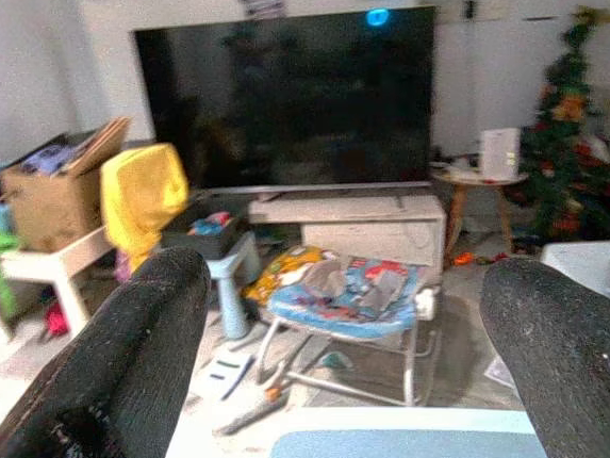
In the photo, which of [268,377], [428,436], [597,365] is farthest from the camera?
[268,377]

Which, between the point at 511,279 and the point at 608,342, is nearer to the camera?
the point at 608,342

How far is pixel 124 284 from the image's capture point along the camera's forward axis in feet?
0.273

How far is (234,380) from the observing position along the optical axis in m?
1.275

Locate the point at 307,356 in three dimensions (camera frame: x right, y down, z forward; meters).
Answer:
(0.006, 0.388, 1.321)

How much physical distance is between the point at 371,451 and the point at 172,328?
362mm

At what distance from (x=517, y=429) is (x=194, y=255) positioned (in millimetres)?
366

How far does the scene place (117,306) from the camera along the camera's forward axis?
73 mm

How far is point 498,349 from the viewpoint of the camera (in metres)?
0.097

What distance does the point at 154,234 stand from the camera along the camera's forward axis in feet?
4.579

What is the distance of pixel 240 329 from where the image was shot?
56.62 inches

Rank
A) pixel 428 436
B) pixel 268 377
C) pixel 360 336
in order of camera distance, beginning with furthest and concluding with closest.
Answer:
pixel 268 377 > pixel 360 336 > pixel 428 436

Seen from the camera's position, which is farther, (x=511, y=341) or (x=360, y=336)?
(x=360, y=336)

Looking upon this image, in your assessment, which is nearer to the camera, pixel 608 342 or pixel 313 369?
pixel 608 342

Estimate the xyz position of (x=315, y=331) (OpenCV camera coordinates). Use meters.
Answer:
(0.023, 0.226, 0.952)

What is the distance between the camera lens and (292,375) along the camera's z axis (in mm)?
1236

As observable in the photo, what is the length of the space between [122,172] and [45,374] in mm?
1359

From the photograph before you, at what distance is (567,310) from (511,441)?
35.4 cm

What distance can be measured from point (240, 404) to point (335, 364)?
29.5cm

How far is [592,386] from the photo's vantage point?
6.4cm

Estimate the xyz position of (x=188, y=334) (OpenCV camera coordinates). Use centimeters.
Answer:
(-2.2, 2.0, 8.2)

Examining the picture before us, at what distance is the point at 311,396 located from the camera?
1190mm

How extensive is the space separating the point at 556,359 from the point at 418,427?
0.335 metres
